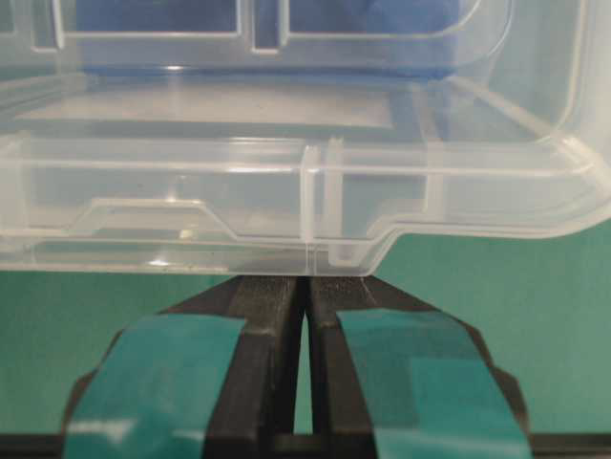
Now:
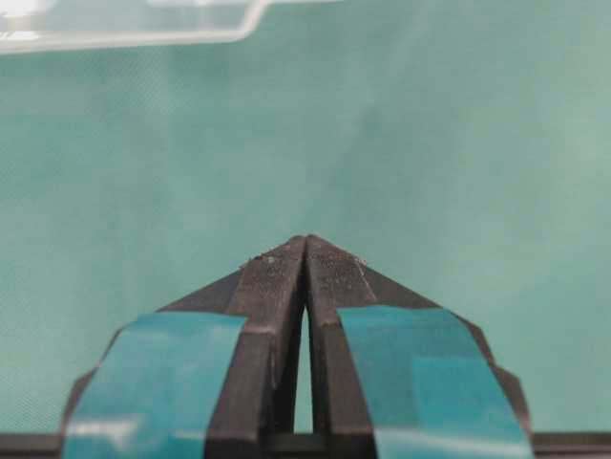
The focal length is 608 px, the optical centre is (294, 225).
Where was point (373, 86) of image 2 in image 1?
out of view
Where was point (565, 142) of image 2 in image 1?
out of view
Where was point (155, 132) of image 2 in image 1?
out of view
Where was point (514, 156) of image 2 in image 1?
out of view
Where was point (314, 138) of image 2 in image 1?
out of view
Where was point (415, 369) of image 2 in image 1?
on the gripper
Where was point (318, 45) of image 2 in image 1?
out of view
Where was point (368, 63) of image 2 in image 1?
out of view
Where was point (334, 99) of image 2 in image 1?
out of view
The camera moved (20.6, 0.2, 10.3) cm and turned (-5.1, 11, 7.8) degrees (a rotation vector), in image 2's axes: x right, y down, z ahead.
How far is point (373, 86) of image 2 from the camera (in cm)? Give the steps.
Same point in image 1: out of view, so can't triangulate
Depth by eye: about 22.2 cm
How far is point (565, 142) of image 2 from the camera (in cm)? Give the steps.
Same point in image 1: out of view, so can't triangulate
Depth by eye: about 23.8 cm
